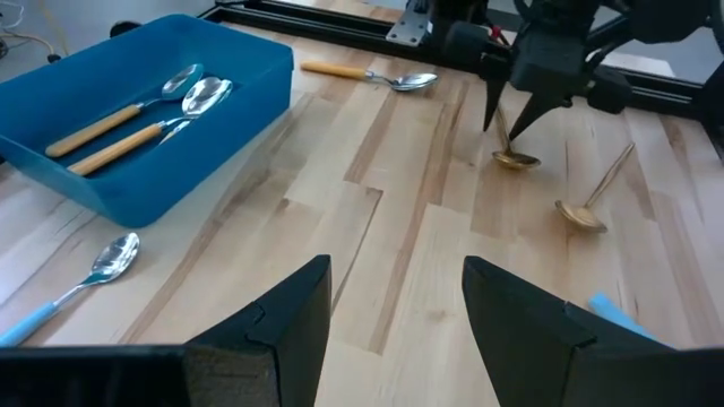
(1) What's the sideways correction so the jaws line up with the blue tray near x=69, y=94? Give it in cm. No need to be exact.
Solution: I'd say 32 centimeters to the left.
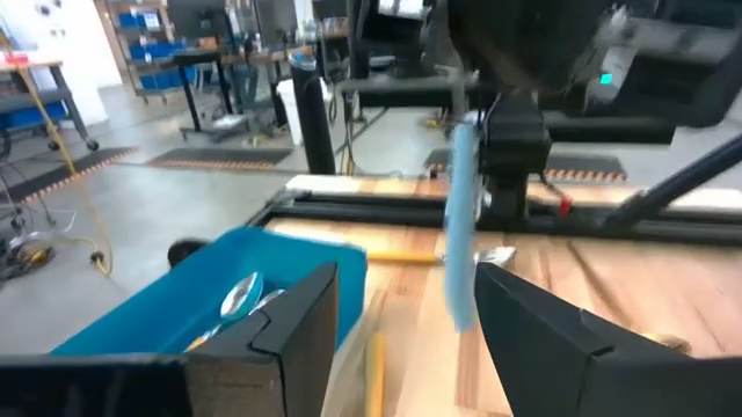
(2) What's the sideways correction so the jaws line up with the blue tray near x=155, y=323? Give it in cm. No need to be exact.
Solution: I'd say 23 centimeters to the left.
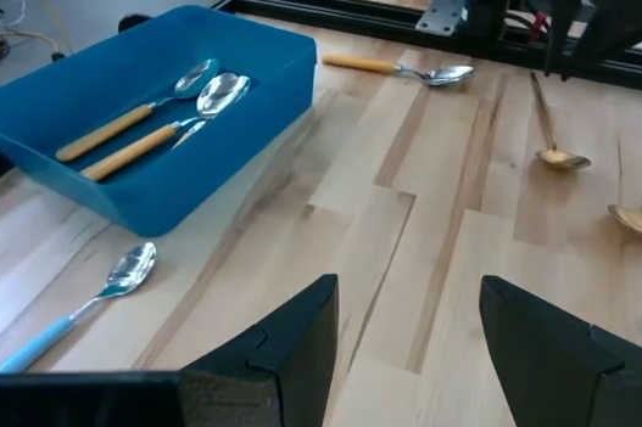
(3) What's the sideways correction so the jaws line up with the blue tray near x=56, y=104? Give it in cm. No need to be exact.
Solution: I'd say 31 centimeters to the left.
